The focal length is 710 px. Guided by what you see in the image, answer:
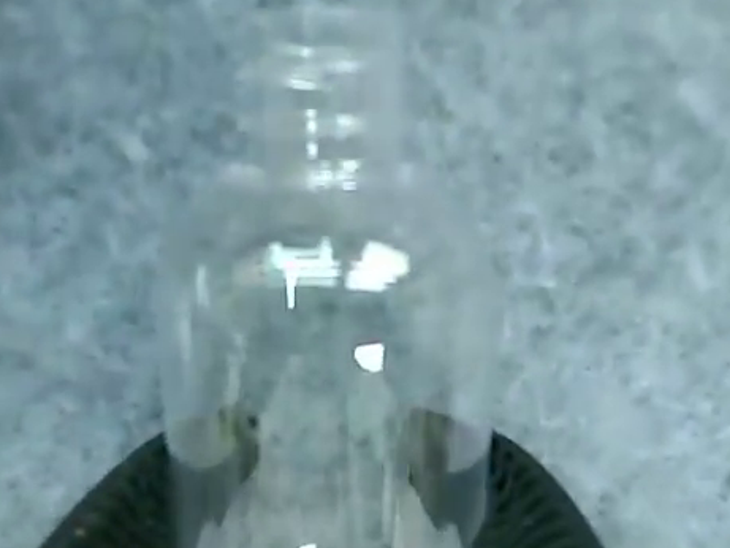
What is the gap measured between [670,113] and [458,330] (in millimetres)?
46

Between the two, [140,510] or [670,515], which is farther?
[670,515]

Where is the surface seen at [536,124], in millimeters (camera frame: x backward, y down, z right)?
(-109, -23, 26)

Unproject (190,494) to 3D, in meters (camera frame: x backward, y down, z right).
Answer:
(-0.100, 0.031, -0.025)

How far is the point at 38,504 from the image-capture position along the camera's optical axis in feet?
0.39

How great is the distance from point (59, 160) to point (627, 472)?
0.10 metres

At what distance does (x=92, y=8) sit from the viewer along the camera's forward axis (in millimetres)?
103

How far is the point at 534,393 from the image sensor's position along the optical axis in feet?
0.38

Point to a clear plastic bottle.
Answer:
[330,271]

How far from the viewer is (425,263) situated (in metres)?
0.11

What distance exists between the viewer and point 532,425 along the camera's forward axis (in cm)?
11.8

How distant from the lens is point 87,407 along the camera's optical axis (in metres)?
0.11

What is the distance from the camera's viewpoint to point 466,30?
0.11 meters

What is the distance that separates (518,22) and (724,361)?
0.209 ft

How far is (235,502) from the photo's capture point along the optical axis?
0.338 feet

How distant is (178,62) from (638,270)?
0.08 metres
